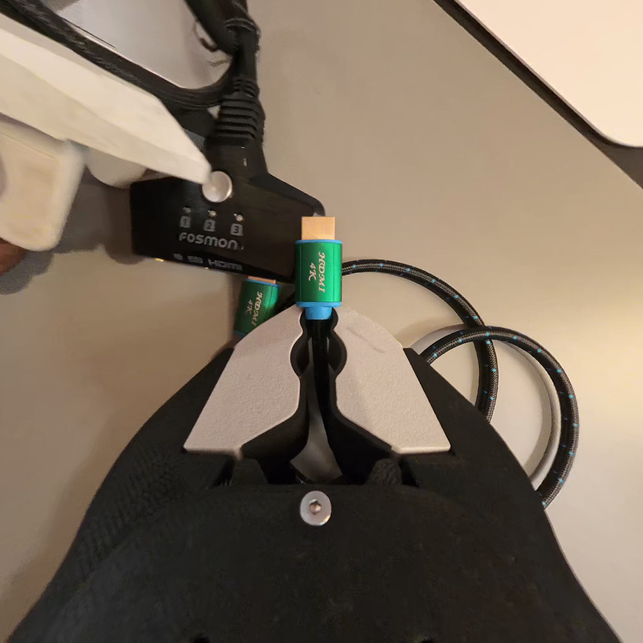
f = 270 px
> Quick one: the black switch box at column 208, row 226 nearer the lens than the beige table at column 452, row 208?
Yes
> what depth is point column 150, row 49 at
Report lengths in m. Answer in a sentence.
In this image, the depth of point column 150, row 49 is roughly 0.154 m.
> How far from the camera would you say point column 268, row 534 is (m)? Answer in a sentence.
Point column 268, row 534 lies at roughly 0.046 m from the camera.
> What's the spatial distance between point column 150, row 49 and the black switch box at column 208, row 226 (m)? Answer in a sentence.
distance from point column 150, row 49 to the black switch box at column 208, row 226 is roughly 0.124 m
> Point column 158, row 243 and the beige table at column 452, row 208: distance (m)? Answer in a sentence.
Point column 158, row 243 and the beige table at column 452, row 208 sit about 0.155 m from each other.
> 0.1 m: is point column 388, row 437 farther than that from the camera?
No
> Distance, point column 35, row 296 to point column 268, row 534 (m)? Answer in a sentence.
distance from point column 35, row 296 to point column 268, row 534 is roughly 0.189 m
